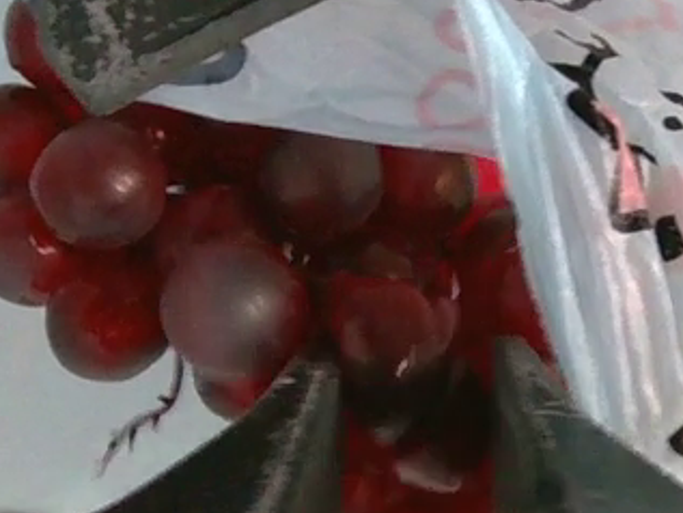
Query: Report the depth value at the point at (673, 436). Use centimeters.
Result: about 11.9 cm
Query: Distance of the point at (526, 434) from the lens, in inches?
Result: about 4.0 in
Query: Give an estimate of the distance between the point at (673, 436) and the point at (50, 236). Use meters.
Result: about 0.097 m
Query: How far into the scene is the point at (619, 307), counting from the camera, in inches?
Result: about 4.7 in
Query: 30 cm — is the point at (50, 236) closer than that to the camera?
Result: yes
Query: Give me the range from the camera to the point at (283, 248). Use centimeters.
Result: about 14.4 cm
